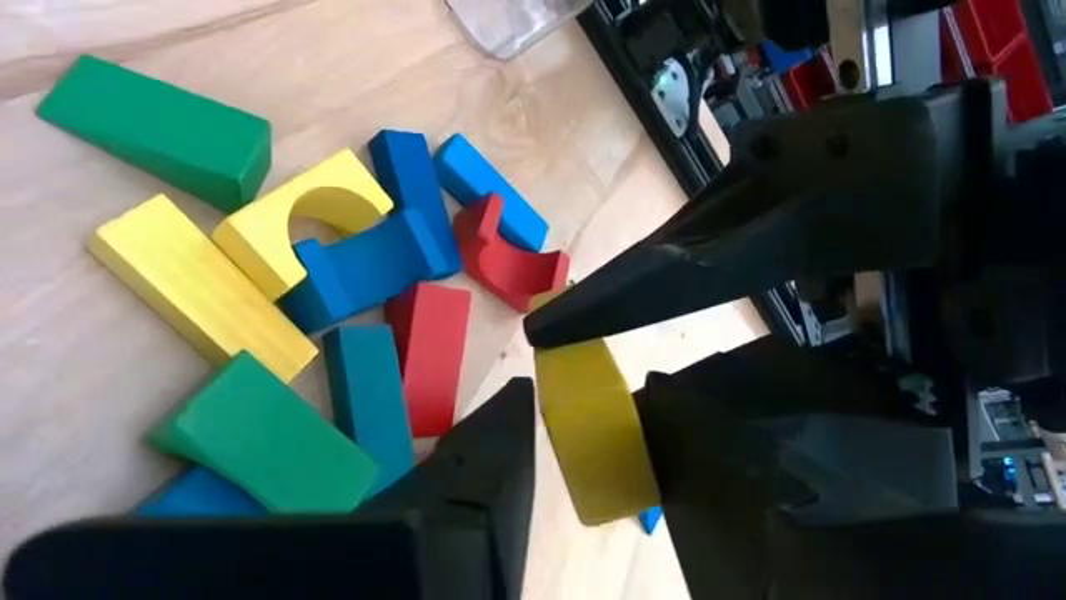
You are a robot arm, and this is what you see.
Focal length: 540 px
**Question:** Moving straight from the camera at a steady speed, which of the long yellow block near (583, 392) or the blue block near (472, 177) would be reached sooner?
**Answer:** the long yellow block

**Question:** Suppose the photo is turned upside down. Does the blue block near (472, 177) end up nearer the top than the long yellow block near (583, 392)?
**Answer:** no

